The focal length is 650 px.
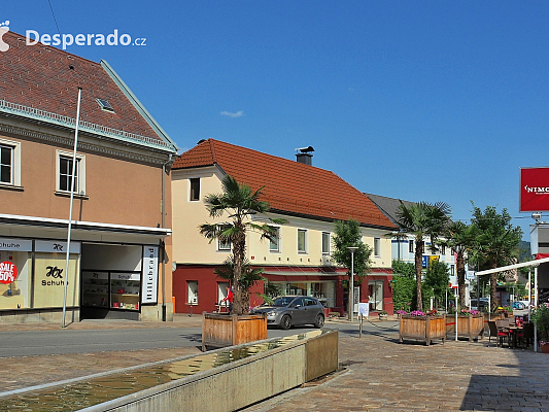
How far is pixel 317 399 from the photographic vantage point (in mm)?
11234

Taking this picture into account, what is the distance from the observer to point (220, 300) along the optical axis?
1419 inches

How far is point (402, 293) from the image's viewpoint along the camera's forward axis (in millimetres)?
51693

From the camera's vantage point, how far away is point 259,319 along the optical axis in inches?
685

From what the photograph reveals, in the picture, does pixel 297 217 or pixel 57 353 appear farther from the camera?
pixel 297 217

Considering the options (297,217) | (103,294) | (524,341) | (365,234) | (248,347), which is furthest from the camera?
(365,234)

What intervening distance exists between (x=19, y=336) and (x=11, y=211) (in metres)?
6.03

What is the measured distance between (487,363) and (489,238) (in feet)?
55.5

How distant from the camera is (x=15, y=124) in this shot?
76.7ft

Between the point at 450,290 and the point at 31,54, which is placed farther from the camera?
the point at 450,290

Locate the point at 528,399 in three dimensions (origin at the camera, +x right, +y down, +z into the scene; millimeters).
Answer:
(4320, 3280, 10902)

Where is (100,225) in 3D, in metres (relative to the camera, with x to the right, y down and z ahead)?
(-7.04, 0.77, 26.16)

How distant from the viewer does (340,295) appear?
4423 cm

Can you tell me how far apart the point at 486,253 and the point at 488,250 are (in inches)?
15.4

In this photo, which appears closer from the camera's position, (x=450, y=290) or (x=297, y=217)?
(x=297, y=217)

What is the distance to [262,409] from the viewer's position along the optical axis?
405 inches

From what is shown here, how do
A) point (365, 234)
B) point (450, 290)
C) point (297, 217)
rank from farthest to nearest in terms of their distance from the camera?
point (450, 290), point (365, 234), point (297, 217)

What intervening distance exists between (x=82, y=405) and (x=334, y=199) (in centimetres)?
4095

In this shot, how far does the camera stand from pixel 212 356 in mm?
10740

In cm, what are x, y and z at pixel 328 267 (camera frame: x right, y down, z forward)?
(359, 411, 4321)

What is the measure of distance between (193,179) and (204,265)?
17.6 ft

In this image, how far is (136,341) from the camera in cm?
1908

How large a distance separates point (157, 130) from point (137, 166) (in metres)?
2.65
